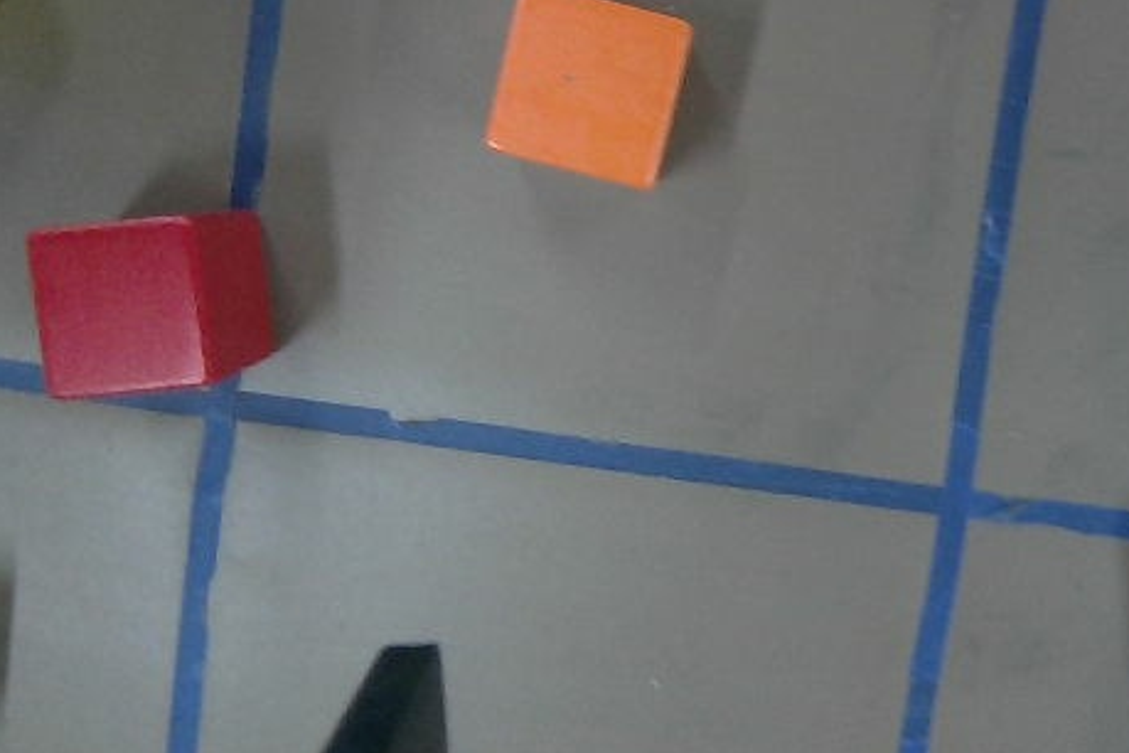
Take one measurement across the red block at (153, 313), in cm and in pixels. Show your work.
True size: about 4.8 cm
Edge pixels: (143, 219), (161, 387)
Apparent size = sqrt((161 - 143)^2 + (387 - 219)^2) = 169 px
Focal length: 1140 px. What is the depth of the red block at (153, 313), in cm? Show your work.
Depth = focal length * true size / apparent size = 1140 * 4.8 / 169 = 32.4 cm
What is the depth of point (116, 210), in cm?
37.3
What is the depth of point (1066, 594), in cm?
39.0
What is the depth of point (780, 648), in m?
0.390
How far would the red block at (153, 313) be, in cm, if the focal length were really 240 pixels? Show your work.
Depth = focal length * true size / apparent size = 240 * 4.8 / 169 = 6.8 cm
